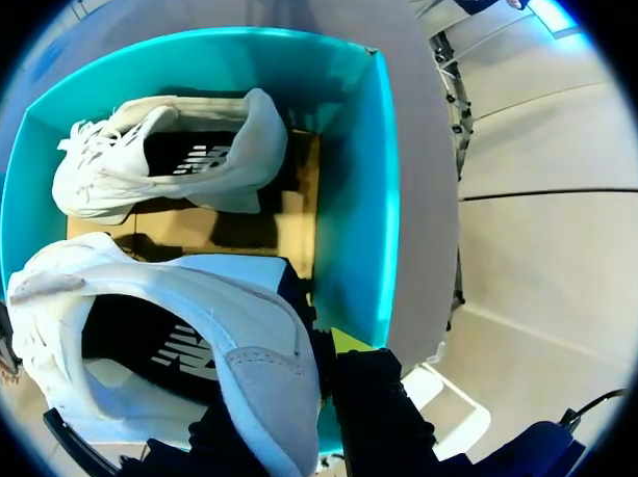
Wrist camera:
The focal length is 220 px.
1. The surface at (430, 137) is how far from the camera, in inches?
The camera is 11.4 in from the surface at (430, 137).
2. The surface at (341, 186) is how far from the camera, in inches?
The camera is 6.8 in from the surface at (341, 186).
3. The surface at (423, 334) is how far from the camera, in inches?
The camera is 11.7 in from the surface at (423, 334).
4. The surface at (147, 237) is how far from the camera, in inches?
The camera is 7.5 in from the surface at (147, 237).
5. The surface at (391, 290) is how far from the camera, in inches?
The camera is 4.4 in from the surface at (391, 290).
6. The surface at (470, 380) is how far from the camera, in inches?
The camera is 31.3 in from the surface at (470, 380).
